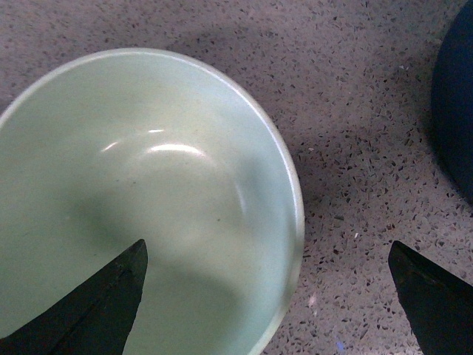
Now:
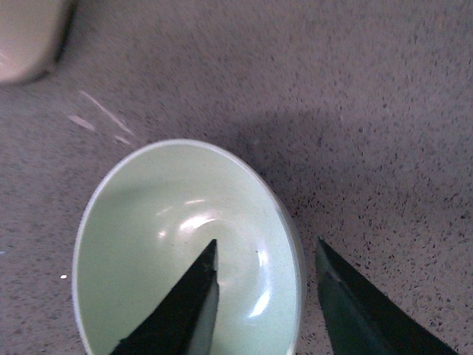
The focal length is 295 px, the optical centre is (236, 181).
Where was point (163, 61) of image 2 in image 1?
out of view
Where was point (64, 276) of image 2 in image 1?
out of view
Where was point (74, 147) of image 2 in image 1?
out of view
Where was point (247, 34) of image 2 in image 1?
out of view
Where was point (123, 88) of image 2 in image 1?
out of view
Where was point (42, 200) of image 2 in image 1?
out of view
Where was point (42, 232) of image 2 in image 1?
out of view
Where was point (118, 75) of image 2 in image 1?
out of view
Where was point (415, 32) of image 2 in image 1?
out of view
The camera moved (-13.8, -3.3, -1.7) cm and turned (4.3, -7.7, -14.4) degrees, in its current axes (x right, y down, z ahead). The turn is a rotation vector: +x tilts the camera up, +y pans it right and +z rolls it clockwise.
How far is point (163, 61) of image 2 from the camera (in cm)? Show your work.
Match in image 1: out of view, so can't triangulate
Depth by eye: about 25.2 cm
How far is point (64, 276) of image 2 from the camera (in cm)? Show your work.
Match in image 1: out of view, so can't triangulate
Depth by eye: about 23.3 cm
